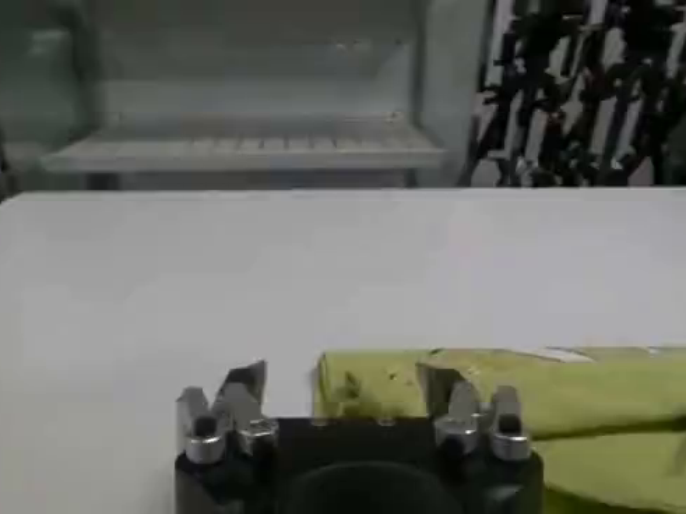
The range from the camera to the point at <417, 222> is 51.3 cm.
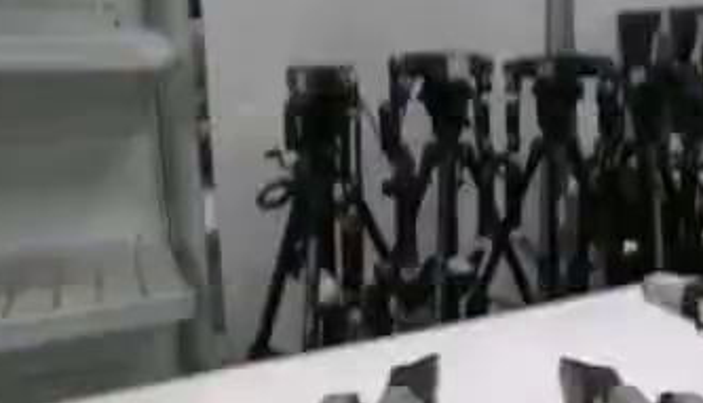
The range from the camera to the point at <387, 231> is 158.2 cm.
